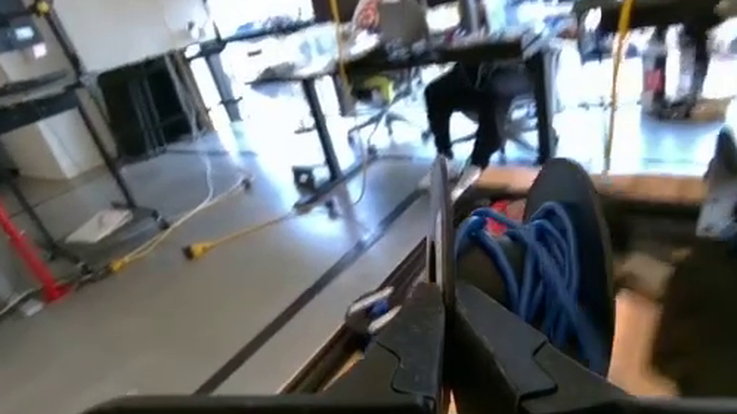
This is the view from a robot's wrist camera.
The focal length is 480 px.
viewer distance to pixel 50,311 ... 2.73 metres
pixel 553,226 depth (from camera) ... 0.14 metres
distance from camera to pixel 336,225 ... 2.87 metres
farther item, pixel 275,339 vs pixel 121,104 ... Pixel 121,104
